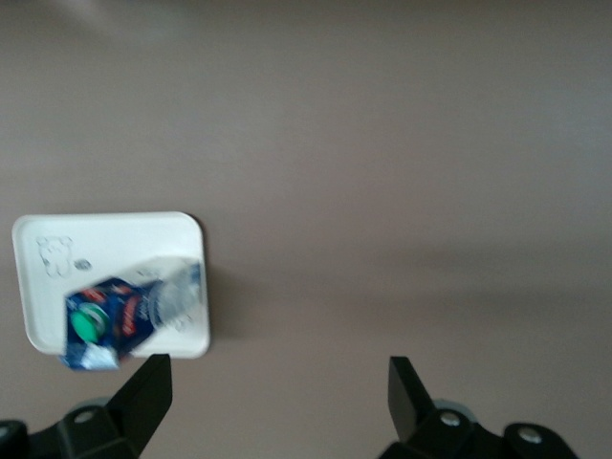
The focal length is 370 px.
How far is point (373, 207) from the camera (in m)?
0.51
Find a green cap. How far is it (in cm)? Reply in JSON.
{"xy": [90, 320], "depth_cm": 36.4}
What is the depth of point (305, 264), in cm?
52.9
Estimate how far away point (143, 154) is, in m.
0.54
